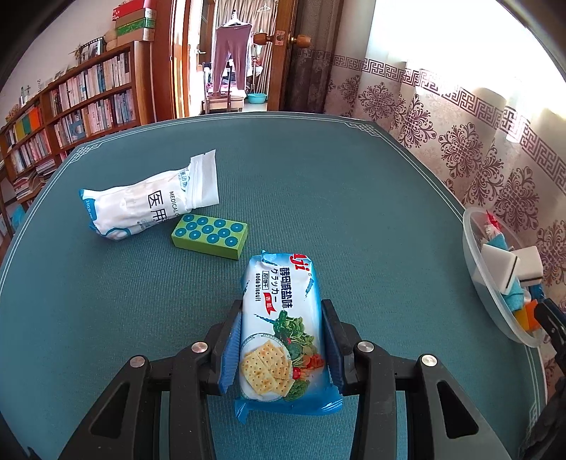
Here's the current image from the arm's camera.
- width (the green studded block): 3 centimeters
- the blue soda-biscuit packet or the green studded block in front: the blue soda-biscuit packet
